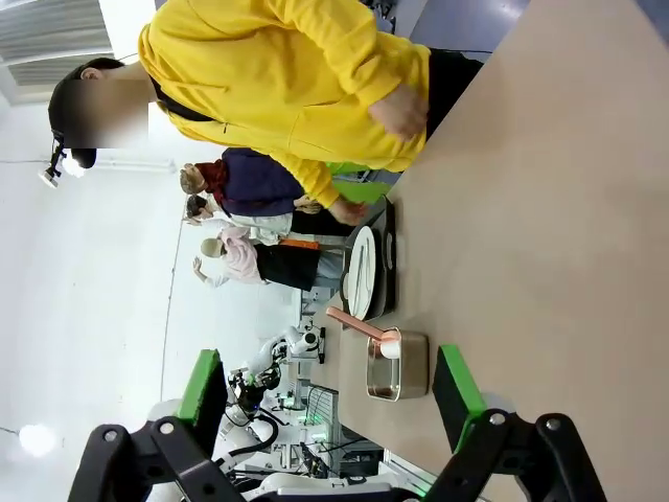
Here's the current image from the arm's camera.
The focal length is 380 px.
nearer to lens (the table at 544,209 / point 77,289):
table at 544,209
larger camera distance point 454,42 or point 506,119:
point 454,42
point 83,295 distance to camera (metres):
4.16
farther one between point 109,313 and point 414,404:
point 109,313
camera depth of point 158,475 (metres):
0.09
